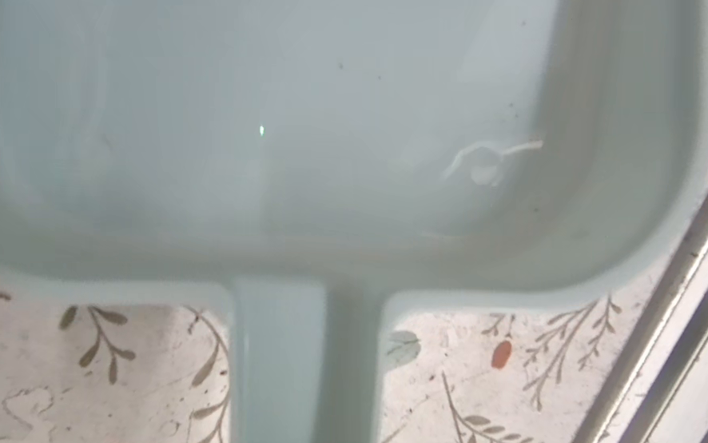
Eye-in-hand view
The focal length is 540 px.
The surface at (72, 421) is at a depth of 13.4 cm.
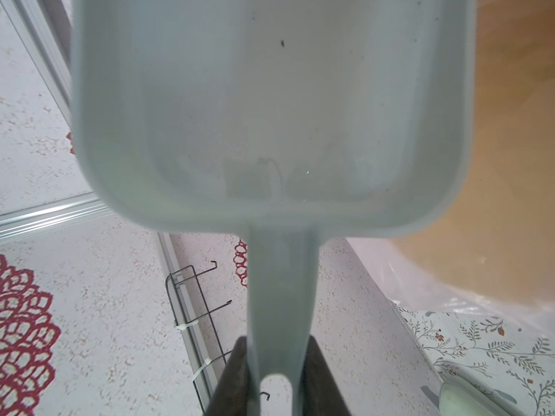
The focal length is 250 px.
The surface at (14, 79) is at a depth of 30.3 cm.
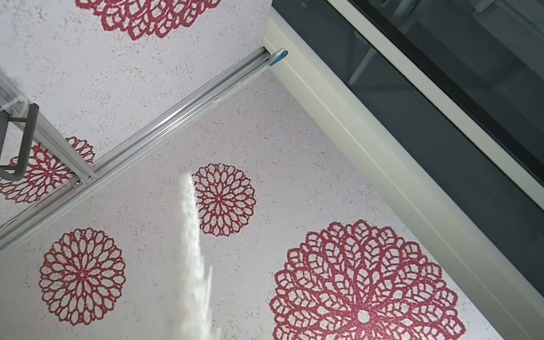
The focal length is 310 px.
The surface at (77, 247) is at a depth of 62.0 cm.
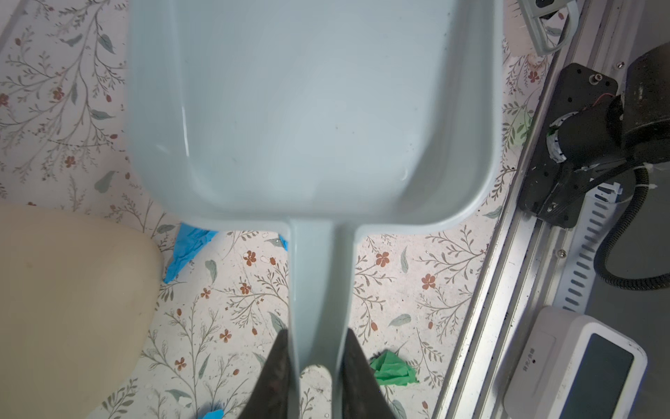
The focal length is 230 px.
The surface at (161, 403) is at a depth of 28.6 cm.
